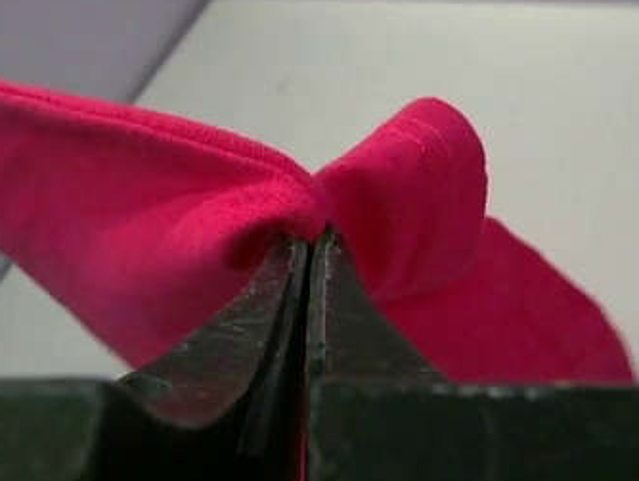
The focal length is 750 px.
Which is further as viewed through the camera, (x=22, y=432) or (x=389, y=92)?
(x=389, y=92)

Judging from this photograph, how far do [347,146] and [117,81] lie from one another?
425 mm

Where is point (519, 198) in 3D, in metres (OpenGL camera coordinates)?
(0.199, 0.042, -0.744)

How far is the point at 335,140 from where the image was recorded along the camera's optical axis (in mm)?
893

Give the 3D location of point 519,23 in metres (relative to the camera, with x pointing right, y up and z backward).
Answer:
(0.240, 0.259, -0.874)

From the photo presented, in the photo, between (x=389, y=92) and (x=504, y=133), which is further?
(x=389, y=92)

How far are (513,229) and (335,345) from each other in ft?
2.18

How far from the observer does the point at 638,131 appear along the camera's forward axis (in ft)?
2.38

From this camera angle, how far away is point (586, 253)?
26.83 inches

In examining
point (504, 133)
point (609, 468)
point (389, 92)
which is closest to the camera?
point (609, 468)

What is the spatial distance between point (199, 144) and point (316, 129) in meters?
0.75

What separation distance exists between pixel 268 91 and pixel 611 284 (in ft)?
1.73

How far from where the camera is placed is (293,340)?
0.10m

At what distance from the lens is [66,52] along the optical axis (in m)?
1.03

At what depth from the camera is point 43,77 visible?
1.01 metres

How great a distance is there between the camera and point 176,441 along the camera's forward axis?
4.6 cm

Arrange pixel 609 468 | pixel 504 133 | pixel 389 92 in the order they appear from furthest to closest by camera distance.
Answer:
pixel 389 92, pixel 504 133, pixel 609 468

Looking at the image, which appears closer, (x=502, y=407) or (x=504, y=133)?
(x=502, y=407)

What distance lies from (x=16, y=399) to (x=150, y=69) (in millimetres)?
1177

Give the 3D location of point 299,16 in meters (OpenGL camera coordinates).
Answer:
(-0.029, 0.325, -1.068)

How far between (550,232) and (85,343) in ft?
1.73

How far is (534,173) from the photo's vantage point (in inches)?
29.60

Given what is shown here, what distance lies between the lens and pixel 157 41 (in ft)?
3.79
